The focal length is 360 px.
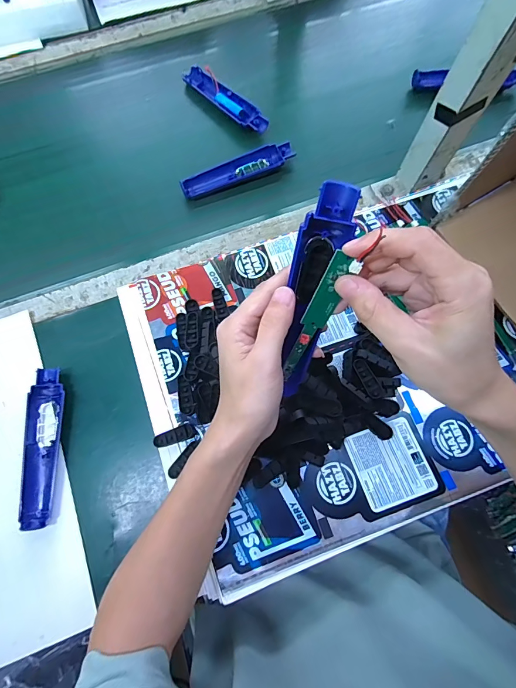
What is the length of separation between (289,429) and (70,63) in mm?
699

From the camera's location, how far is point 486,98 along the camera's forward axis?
1.243ft

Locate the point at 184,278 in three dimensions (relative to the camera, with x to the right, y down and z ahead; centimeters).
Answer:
(-9.5, -8.6, 46.4)

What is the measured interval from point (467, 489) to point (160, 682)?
341 mm

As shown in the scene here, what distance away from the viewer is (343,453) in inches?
16.00

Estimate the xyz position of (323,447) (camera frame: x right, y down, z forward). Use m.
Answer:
(0.073, 0.114, 0.396)

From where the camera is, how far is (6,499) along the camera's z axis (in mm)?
407

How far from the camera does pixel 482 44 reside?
0.337 m

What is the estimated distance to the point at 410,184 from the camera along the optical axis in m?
0.502

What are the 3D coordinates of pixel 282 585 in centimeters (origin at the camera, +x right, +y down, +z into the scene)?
(3.1, 31.2, 46.3)

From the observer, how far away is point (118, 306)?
466 millimetres

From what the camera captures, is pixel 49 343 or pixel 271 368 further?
pixel 49 343

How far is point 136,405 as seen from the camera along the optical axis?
431 millimetres

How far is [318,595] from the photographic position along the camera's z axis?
41.3cm

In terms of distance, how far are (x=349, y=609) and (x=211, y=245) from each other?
45.7 centimetres

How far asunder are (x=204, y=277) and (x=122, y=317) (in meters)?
0.118

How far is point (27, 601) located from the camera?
374mm

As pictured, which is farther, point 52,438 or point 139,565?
point 52,438

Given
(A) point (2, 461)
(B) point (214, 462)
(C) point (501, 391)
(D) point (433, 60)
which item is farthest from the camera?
(D) point (433, 60)

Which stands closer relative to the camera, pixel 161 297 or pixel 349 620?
pixel 349 620

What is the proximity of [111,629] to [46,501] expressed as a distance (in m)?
0.170

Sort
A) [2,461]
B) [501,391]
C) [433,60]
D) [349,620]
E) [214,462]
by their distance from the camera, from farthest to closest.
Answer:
[433,60]
[2,461]
[349,620]
[214,462]
[501,391]

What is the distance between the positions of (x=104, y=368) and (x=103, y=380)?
0.049 feet
